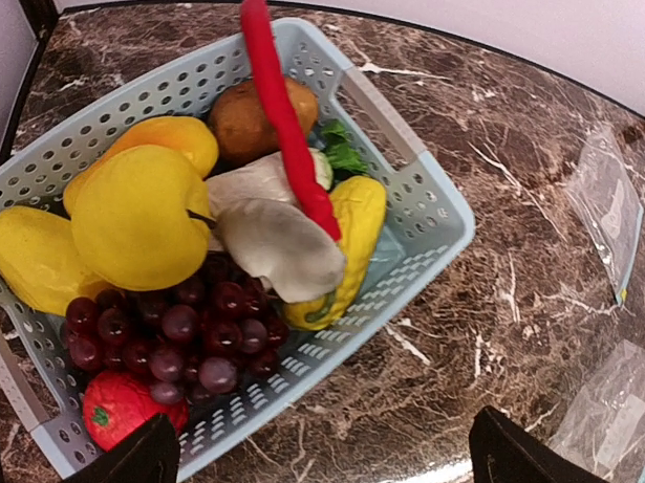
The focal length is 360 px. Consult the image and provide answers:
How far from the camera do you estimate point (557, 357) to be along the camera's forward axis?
1.046 feet

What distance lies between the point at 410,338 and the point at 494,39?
45.3 centimetres

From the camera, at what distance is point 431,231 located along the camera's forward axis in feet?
0.83

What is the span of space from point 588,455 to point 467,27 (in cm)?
58.9

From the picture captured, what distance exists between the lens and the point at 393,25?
379mm

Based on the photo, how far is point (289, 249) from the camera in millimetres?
195

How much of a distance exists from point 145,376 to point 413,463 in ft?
0.73

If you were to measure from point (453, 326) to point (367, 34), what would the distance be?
32.4cm

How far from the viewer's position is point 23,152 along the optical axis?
6.36 inches

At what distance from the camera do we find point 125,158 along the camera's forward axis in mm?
153

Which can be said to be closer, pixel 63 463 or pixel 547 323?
pixel 63 463

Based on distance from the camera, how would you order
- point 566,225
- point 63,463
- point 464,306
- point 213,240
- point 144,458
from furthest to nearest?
point 566,225
point 464,306
point 213,240
point 63,463
point 144,458

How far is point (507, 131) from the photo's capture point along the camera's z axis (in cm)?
37.9

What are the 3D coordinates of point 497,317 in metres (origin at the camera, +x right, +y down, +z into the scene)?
(0.167, 0.072, 0.310)

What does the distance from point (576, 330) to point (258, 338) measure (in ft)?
1.18

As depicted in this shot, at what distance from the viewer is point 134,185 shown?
0.486 ft

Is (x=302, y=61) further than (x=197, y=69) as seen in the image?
Yes

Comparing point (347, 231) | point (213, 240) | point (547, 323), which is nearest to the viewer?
point (213, 240)

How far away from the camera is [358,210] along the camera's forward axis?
0.797ft

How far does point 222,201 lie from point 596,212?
0.45 meters

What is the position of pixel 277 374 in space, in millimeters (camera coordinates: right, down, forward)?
(-28, 82, 211)

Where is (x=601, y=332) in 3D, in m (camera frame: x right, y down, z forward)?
(0.350, 0.113, 0.347)

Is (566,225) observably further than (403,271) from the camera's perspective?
Yes
